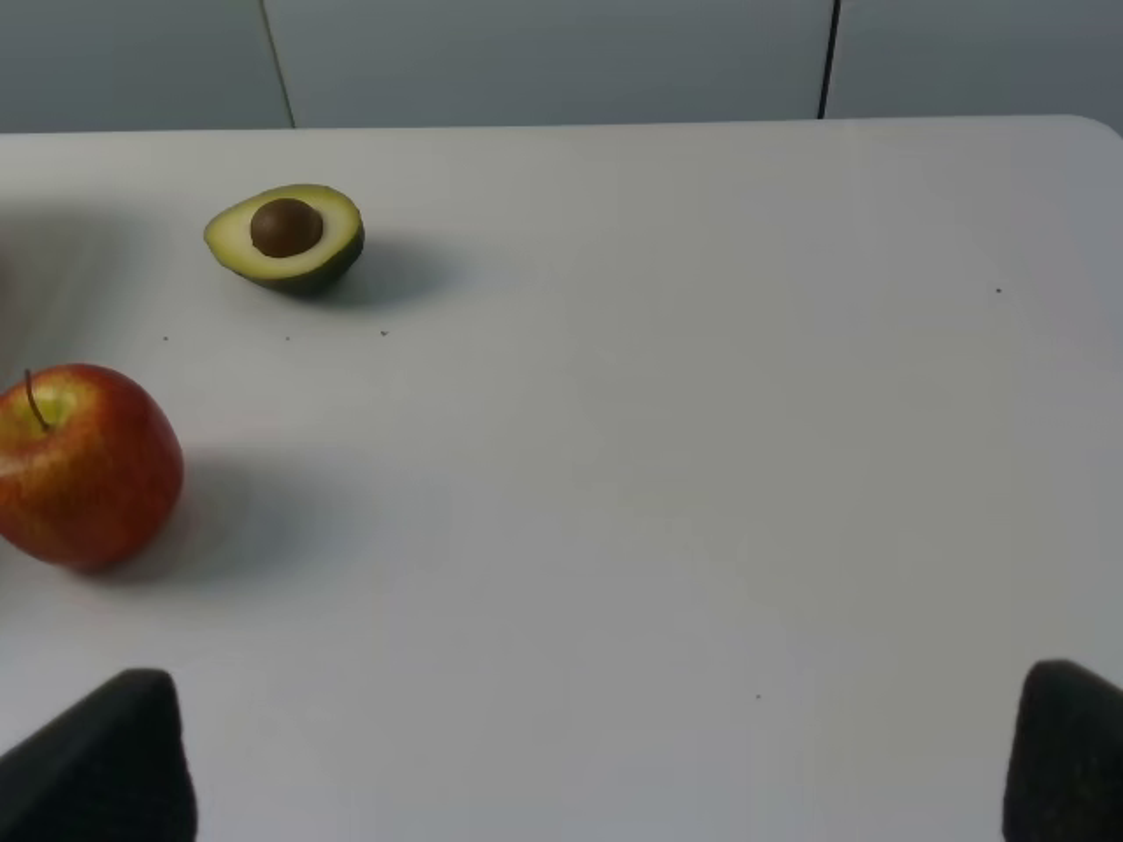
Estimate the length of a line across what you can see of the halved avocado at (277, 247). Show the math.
Real size ≈ 7.1 cm
Opposite edges: (232, 270), (356, 208)
Size in pixels = √((356 - 232)² + (270 - 208)²) = 139 px
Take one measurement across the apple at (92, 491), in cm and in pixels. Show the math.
Real size ≈ 8.5 cm
Opposite edges: (92, 365), (92, 572)
Size in pixels = 572 - 365 = 207 px
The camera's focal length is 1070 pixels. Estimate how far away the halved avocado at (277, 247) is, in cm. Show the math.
Distance = focal length × real size / size in pixels = 1070 × 7.1 / 139 = 54.7 cm
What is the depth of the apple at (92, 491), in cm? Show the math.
Distance = focal length × real size / size in pixels = 1070 × 8.5 / 207 = 43.9 cm
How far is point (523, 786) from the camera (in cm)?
38.9
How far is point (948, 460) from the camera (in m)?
0.486
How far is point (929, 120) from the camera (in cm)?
66.8
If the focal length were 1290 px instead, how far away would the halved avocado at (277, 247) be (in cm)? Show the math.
Distance = focal length × real size / size in pixels = 1290 × 7.1 / 139 = 65.9 cm
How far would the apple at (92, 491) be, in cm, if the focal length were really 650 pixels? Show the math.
Distance = focal length × real size / size in pixels = 650 × 8.5 / 207 = 26.7 cm
